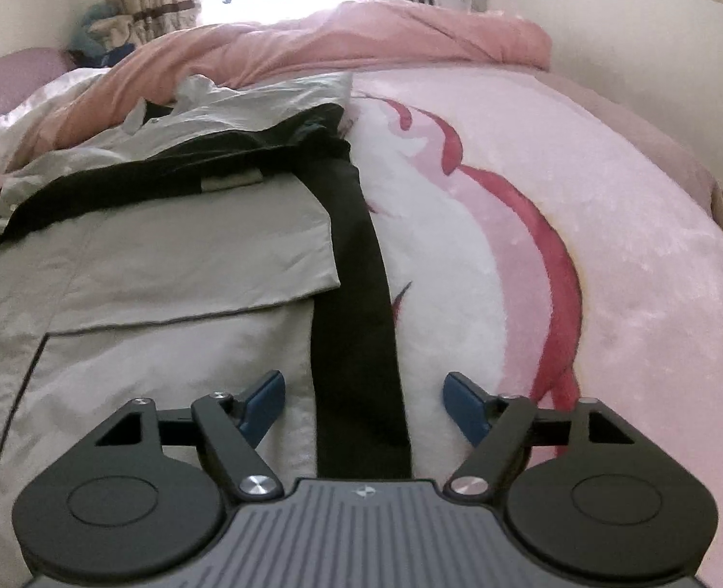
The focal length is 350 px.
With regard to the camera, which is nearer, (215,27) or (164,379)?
(164,379)

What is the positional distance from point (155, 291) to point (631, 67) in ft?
4.854

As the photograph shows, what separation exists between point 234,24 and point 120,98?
1.087ft

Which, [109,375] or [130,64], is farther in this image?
[130,64]

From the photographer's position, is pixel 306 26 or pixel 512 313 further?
pixel 306 26

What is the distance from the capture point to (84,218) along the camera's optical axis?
0.265 meters

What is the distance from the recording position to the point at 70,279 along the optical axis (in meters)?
0.203

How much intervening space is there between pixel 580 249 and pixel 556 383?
0.101 meters

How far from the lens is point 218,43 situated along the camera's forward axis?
65.3cm

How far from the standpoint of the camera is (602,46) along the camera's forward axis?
91.2 centimetres

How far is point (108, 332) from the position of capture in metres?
0.164

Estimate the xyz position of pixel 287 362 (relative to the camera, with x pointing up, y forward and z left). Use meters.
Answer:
(-0.028, 0.146, 0.030)

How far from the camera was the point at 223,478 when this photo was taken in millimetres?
61

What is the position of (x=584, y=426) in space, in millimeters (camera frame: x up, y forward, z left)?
(-32, 71, -54)

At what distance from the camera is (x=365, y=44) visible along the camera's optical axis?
2.230 ft

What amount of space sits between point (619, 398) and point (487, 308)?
7.8 cm

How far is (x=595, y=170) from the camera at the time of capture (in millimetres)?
271
